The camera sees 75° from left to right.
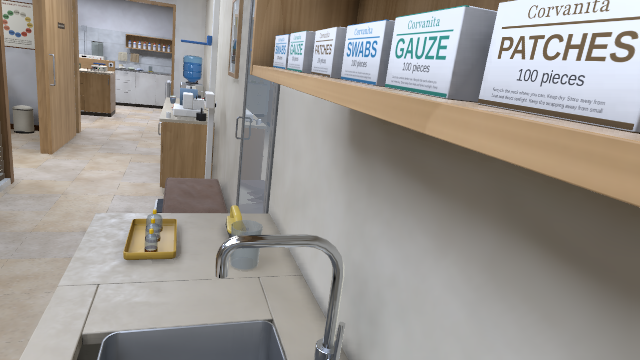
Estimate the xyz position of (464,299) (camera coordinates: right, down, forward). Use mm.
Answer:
(186, 154, 537)

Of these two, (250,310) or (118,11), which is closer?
(250,310)

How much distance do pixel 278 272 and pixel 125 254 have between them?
427 millimetres

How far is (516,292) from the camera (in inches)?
17.96

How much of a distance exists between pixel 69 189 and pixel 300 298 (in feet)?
12.57

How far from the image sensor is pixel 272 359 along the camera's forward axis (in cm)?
94.2

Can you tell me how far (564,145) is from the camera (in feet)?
0.51

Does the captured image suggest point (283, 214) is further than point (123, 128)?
No

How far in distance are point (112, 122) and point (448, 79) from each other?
8.48 m

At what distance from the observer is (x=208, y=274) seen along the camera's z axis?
1.14 meters

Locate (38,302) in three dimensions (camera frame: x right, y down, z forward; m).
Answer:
(-1.556, 0.677, 2.304)

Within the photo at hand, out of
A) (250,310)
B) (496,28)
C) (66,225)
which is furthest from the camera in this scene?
(66,225)

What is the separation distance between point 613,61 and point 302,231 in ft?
3.56

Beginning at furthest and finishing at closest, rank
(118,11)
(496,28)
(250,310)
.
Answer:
1. (118,11)
2. (250,310)
3. (496,28)

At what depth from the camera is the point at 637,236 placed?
1.111 feet

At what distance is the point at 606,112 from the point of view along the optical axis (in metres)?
0.18

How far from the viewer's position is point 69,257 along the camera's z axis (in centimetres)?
281.6

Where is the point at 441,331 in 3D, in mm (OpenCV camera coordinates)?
(169, 211, 581)

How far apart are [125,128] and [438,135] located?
795.7cm

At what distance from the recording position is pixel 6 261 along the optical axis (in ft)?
8.77

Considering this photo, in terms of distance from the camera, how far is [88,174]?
4.59 metres

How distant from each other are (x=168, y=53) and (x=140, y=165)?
6.18m

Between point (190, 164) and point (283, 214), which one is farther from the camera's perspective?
point (190, 164)
